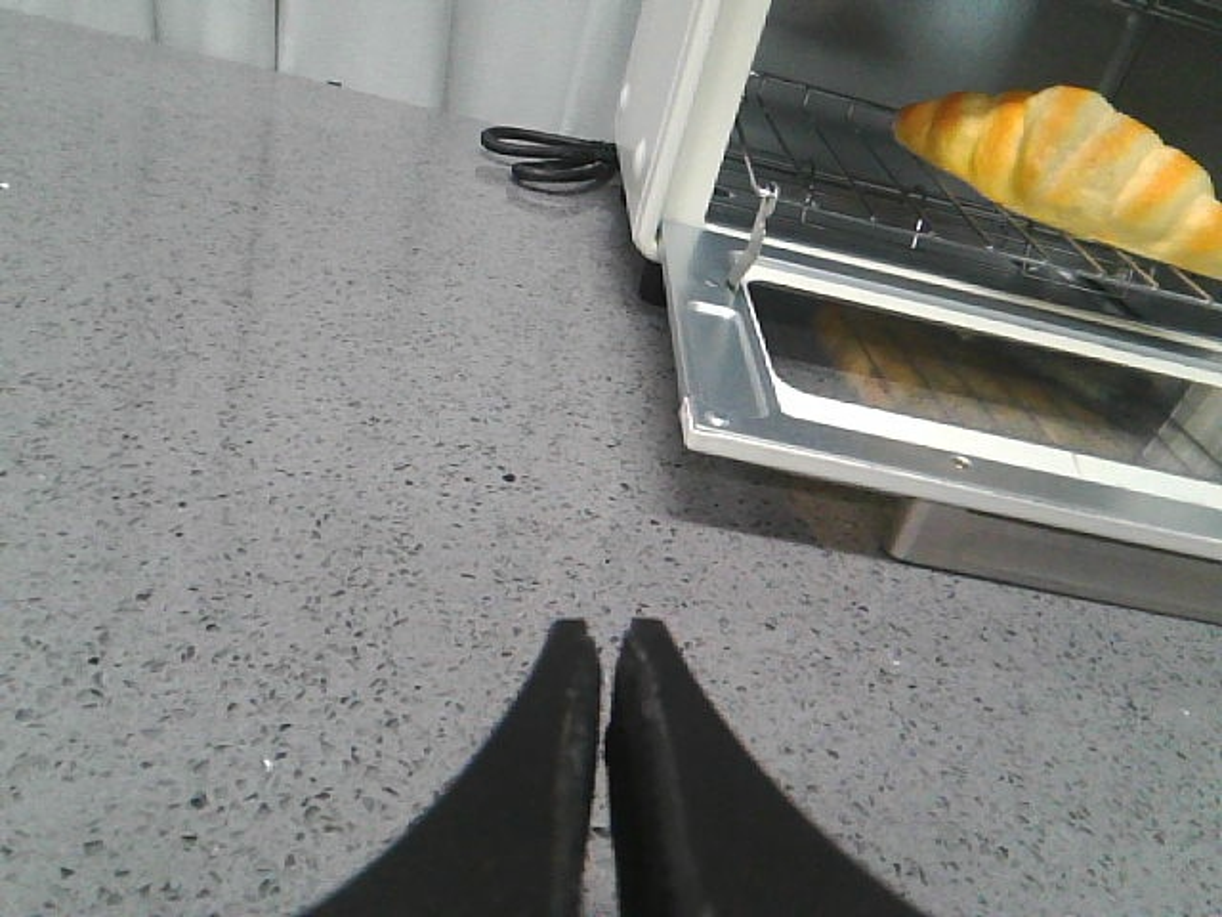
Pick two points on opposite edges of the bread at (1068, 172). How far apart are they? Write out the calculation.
True size ≈ 5.5 cm
Endpoints: (1048, 223), (1099, 97)
Size in the image = √((1099 - 1048)² + (223 - 97)²) = 136 px
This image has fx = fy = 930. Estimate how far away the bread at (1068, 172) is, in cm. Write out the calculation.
Distance from the camera = focal length · true size / size in the image = 930 · 5.5 / 136 = 37.6 cm
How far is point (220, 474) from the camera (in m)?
0.249
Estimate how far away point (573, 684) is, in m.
0.094
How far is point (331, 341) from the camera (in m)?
0.324
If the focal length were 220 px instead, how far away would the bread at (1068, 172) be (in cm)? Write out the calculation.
Distance from the camera = focal length · true size / size in the image = 220 · 5.5 / 136 = 8.9 cm
